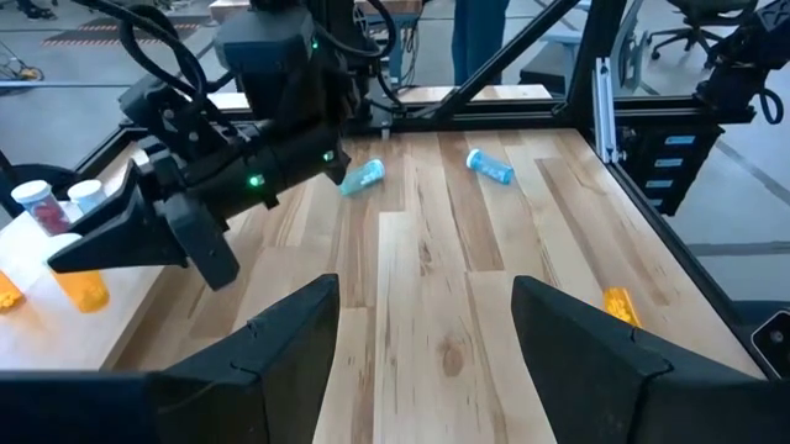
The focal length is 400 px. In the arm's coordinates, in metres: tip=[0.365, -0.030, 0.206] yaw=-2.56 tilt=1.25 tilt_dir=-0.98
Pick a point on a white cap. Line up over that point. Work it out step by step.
White cap: at (33, 190)
Spot straight below the gripper: below the picture
Gap right in the picture ≈ -0.343 m
Gap up in the picture ≈ 0.228 m
Picture right, in the arm's axes = (cos(yaw), sin(yaw)) = (cos(-2.56), sin(-2.56)) = (-0.836, -0.549)
Picture up, in the arm's axes = (-sin(yaw), cos(yaw)) = (0.549, -0.836)
Move = gap right × picture right + gap up × picture up = -0.343 × (-0.836, -0.549) + 0.228 × (0.549, -0.836) = (0.412, -0.002) m
Target = tip + move = (0.365, -0.030) + (0.412, -0.002) = (0.777, -0.032) m
Distance to move = √(0.412² + (-0.002)²) = 0.412 m
Lined up before the move (within 0.02 m)? 0.412 ≥ 0.02, so no
